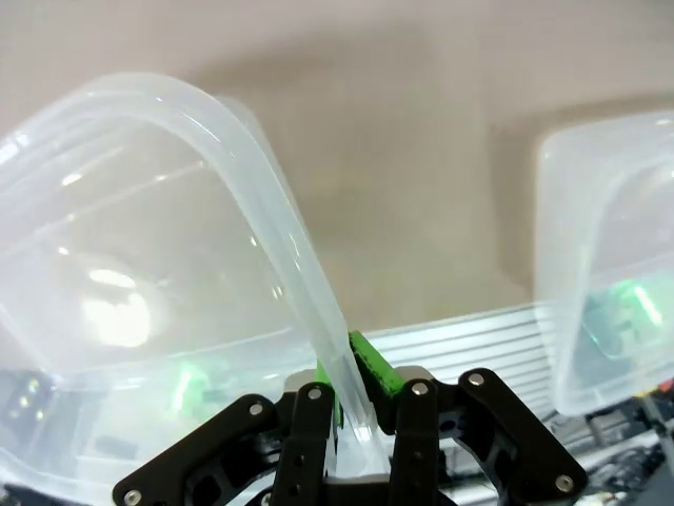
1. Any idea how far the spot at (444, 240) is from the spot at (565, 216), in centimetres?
approx. 9cm
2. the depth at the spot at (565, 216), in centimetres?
approx. 25cm
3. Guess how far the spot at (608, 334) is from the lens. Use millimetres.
approx. 320mm
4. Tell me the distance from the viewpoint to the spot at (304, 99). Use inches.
approx. 8in
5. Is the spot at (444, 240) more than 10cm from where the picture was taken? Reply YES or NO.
YES
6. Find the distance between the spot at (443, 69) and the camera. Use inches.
approx. 8in
